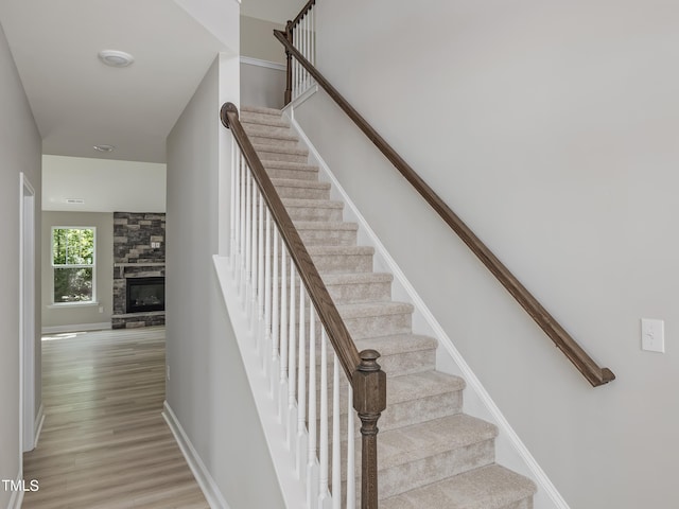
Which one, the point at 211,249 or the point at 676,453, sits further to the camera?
the point at 211,249

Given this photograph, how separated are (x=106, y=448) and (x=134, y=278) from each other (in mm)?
7253

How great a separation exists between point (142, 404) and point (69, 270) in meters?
6.48

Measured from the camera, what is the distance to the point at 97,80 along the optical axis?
291 centimetres

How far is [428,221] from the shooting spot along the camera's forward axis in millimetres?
2752

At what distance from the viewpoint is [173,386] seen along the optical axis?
3891 millimetres

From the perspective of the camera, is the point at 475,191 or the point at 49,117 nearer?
the point at 475,191

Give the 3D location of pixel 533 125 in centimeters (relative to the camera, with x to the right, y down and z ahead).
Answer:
(91, -60, 211)

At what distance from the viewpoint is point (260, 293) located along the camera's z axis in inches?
86.3

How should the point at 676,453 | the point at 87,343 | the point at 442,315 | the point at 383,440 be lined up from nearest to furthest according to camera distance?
the point at 676,453
the point at 383,440
the point at 442,315
the point at 87,343

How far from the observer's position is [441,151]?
2684 millimetres

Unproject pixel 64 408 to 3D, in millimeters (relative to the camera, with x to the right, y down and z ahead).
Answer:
(-2718, 1524, 4449)

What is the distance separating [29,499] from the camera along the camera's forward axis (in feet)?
9.07

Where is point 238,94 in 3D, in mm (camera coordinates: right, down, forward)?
(-612, -964, 2721)

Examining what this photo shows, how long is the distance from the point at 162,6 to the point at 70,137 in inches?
104

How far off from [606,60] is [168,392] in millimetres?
4071

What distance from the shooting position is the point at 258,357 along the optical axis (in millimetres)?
2158

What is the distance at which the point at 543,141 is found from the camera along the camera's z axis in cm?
206

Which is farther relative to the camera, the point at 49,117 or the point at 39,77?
the point at 49,117

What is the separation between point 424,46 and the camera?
2824 mm

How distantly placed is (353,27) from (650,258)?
2919 millimetres

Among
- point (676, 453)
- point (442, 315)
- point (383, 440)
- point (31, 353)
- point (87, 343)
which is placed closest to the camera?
point (676, 453)

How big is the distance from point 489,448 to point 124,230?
9782 mm
